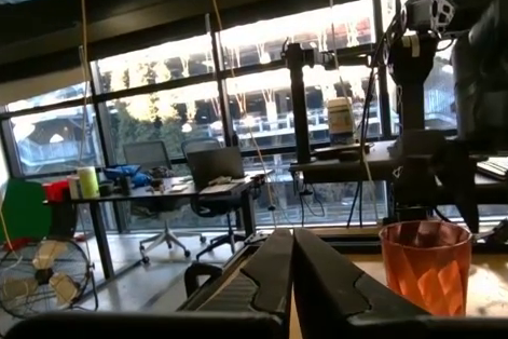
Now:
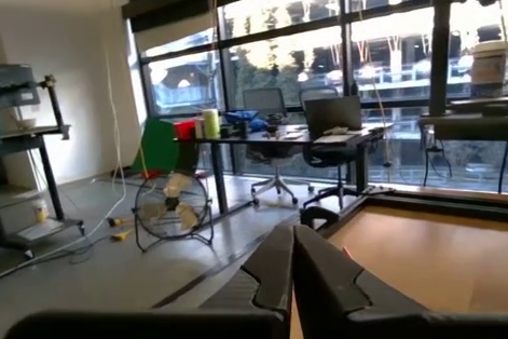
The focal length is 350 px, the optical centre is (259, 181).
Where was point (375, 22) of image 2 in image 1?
[248, 78]
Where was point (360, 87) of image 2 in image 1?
[242, 137]
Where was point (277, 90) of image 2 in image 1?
[160, 143]
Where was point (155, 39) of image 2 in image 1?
[17, 92]
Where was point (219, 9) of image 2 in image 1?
[92, 63]
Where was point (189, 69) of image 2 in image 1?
[61, 123]
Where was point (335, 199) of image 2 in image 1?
[228, 246]
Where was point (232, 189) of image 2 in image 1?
[118, 249]
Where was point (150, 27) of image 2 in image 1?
[9, 80]
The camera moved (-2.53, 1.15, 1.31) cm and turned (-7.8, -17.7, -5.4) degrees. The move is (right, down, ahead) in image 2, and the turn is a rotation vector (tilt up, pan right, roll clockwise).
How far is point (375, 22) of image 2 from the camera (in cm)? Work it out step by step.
Same point in image 1: (248, 78)
Lens distortion: small
Corrected for the turn = (248, 78) rotated by (7.8, 17.7, 5.4) degrees = (375, 22)
Disparity in x = 375 − 375 = 0 px, too small to triangulate
Depth by eye ≈ 315.3 cm
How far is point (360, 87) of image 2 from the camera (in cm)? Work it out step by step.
Same point in image 1: (242, 137)
Lens distortion: small
Corrected for the turn = (242, 137) rotated by (7.8, 17.7, 5.4) degrees = (360, 88)
Disparity in y = 88 − 87 = 1 px, too small to triangulate
Depth by eye ≈ 337.1 cm
